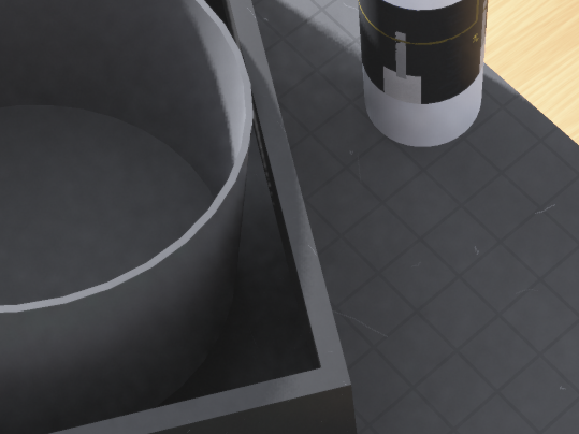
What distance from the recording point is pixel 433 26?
0.633 metres

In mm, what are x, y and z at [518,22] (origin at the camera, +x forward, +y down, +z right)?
(1823, -249, 292)

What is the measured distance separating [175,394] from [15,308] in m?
0.158

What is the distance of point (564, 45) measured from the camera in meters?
1.800

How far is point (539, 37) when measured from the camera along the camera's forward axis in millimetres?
1810

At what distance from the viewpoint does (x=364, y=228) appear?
70.4cm

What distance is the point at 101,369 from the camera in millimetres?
577

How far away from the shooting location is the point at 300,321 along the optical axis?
680 mm

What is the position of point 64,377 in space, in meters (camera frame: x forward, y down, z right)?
(0.572, 0.063, -0.089)

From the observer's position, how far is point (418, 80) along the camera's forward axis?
0.670 meters

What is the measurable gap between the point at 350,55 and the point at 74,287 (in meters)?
0.197

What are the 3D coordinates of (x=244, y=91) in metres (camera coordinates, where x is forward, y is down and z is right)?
(0.593, -0.052, -0.019)

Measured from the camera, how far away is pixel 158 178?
0.703 meters

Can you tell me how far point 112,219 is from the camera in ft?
2.253
